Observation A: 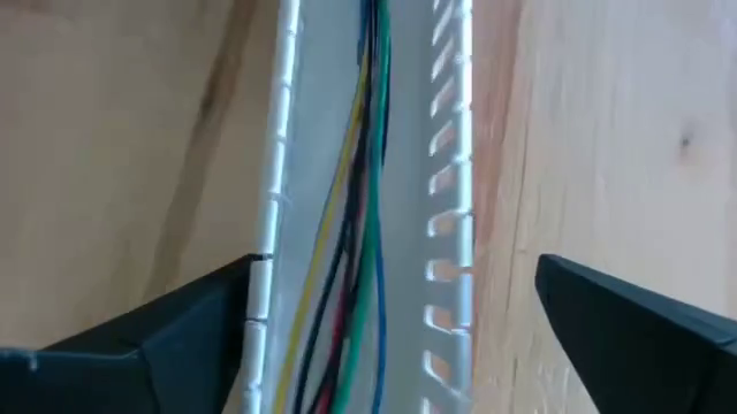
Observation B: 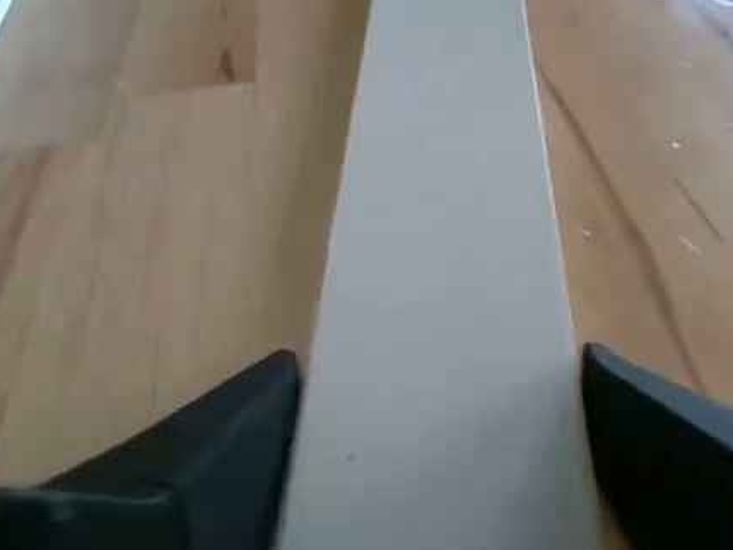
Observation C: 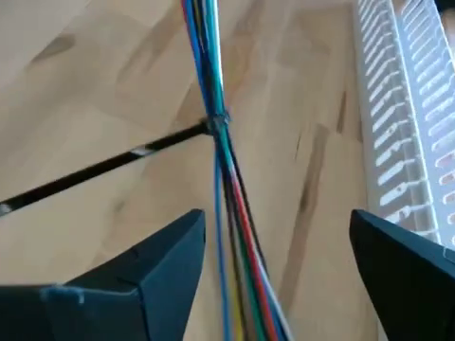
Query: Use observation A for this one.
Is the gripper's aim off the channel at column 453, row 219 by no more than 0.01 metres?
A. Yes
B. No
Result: B
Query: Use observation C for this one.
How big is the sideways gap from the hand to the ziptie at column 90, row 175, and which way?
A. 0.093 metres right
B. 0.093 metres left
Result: B
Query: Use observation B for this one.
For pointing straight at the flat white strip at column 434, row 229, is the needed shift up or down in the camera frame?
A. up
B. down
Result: A
